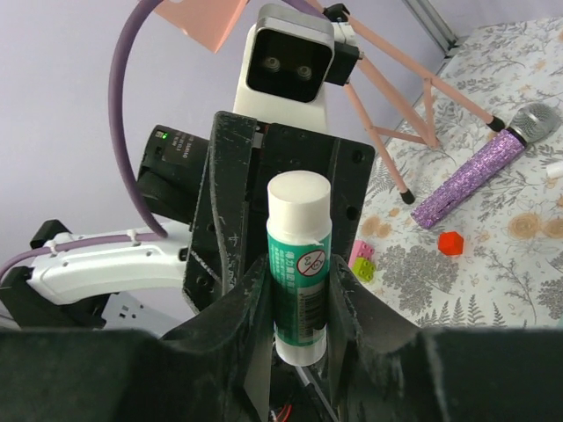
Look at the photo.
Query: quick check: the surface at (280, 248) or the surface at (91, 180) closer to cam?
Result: The surface at (280, 248).
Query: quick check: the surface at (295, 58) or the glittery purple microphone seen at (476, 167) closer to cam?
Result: The surface at (295, 58).
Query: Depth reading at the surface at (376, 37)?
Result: About 0.526 meters.
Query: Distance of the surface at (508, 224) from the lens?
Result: Approximately 0.488 meters.
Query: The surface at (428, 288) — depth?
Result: I'd estimate 0.532 meters.
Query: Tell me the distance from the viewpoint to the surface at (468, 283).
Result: 0.489 meters.
